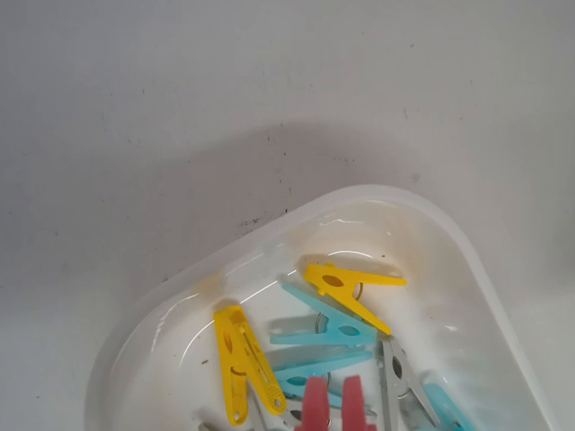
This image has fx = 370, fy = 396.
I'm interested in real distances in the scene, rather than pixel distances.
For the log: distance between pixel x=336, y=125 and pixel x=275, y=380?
About 13.9 cm.
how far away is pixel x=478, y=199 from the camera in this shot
About 22.8 cm.
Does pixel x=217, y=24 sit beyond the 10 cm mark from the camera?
Yes.
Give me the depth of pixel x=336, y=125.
About 22.4 cm.
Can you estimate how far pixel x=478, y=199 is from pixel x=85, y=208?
About 22.5 cm.
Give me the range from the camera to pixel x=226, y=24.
About 22.3 cm.
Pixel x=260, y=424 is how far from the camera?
About 18.6 cm.
